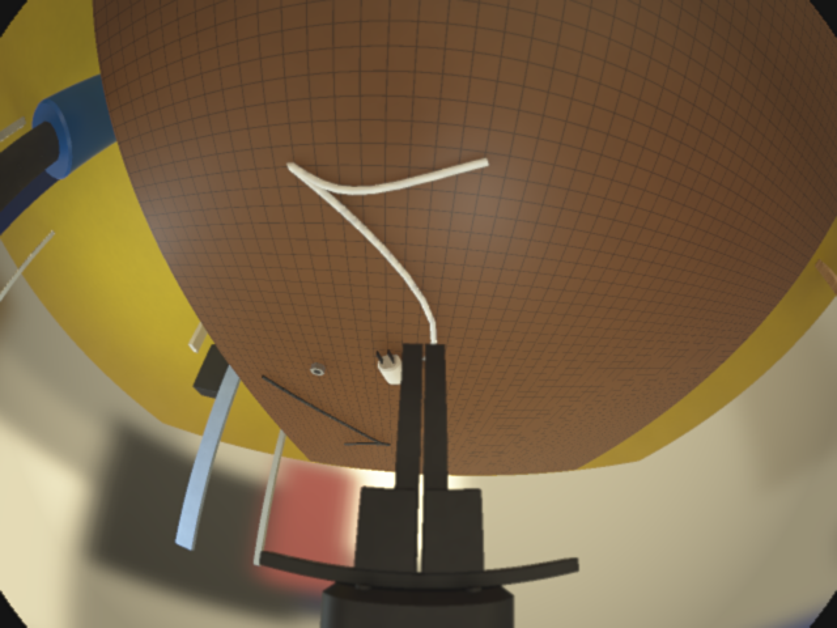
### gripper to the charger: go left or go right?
Left.

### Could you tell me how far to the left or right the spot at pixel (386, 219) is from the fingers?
Left by 2.8 cm.

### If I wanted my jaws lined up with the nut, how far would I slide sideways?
Left by 12.7 cm.

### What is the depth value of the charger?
32.8 cm.

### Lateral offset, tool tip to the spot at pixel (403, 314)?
Left by 1.9 cm.

